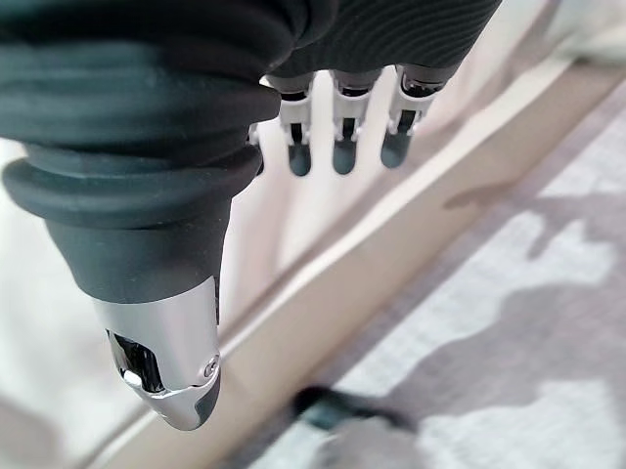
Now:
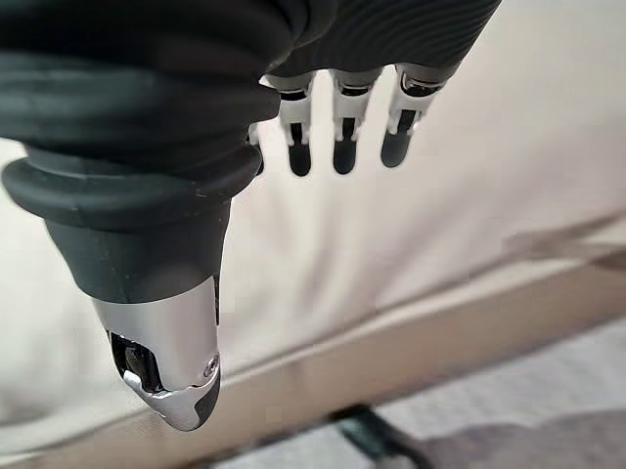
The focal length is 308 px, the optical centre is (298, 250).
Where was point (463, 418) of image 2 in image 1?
[413, 358]
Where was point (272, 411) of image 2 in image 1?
[215, 431]
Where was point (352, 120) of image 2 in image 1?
on the gripper
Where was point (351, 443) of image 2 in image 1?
[320, 430]
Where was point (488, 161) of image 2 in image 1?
hidden
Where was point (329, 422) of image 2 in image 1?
[293, 420]
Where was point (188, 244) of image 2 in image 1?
on the gripper
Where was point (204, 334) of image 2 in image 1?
on the gripper
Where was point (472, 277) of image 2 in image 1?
[367, 210]
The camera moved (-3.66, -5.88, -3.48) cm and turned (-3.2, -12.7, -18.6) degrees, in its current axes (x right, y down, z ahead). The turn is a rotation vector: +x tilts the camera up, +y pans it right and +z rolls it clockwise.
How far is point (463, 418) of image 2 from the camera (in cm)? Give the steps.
Same point in image 1: (413, 358)
Lens distortion: small
Corrected for the turn = (413, 358) rotated by (3.2, 12.7, 18.6) degrees = (451, 394)
Shift in y = 394 - 418 = -24 px
Pixels from centre = 394 - 250 = 144 px
Depth = (focal length × move down - pixels from centre × move ahead) / shift = (308 × (-5.88) - 144 × (-3.48)) / (-24) = (-1811.04 - (-501.12)) / (-24) = -1309.92 / (-24) = 54.6 cm
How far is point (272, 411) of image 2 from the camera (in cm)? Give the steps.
Same point in image 1: (215, 431)
Lens distortion: small
Corrected for the turn = (215, 431) rotated by (3.2, 12.7, 18.6) degrees = (239, 378)
Shift in x = 239 - 272 = -33 px
Pixels from centre = 239 - 298 = -59 px
Depth = (focal length × move right - pixels from centre × move ahead) / shift = (308 × (-3.66) - (-59) × (-3.48)) / (-33) = (-1127.28 - 205.32) / (-33) = -1332.6 / (-33) = 40.4 cm
